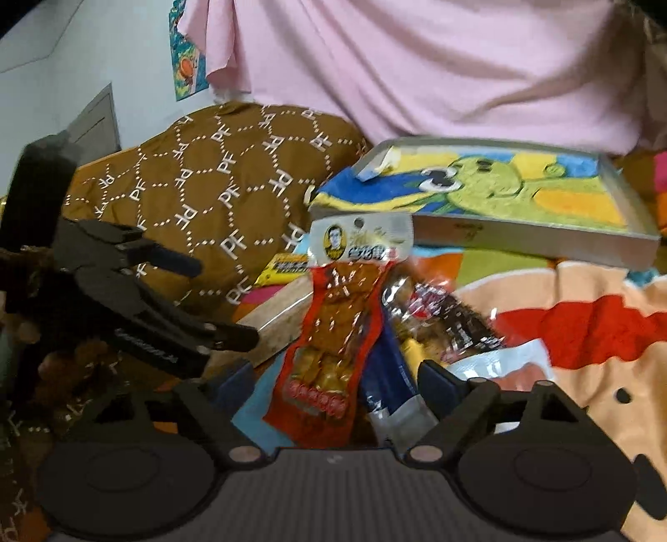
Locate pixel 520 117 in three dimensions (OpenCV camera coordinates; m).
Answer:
(0.283, -0.265, 0.359)

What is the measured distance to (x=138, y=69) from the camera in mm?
709

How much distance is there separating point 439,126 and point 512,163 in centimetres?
13.1

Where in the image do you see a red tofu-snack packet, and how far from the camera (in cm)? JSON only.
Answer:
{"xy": [334, 334], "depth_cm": 20.7}

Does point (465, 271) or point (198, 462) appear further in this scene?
point (465, 271)

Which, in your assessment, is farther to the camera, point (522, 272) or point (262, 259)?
point (262, 259)

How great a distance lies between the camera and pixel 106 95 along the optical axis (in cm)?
83.5

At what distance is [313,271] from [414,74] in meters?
0.41

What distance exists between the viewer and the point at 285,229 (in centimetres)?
36.8

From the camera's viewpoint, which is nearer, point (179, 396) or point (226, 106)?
point (179, 396)

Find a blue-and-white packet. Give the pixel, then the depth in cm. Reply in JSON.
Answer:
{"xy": [392, 384], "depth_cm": 18.6}

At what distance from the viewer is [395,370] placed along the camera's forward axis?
0.19 meters

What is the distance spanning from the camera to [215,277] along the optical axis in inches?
12.24

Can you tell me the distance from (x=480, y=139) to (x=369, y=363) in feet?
1.28

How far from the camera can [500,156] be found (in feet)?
1.25

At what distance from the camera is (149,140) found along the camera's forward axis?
42.1cm

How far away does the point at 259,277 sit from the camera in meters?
0.32

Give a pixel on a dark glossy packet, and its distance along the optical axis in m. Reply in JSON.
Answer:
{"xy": [442, 317], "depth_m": 0.212}

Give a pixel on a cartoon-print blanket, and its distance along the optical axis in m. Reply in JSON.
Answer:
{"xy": [584, 334], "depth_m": 0.178}

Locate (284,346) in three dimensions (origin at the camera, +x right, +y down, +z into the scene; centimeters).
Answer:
(-4.2, 4.6, 24.9)

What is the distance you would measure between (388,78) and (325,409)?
0.50 metres
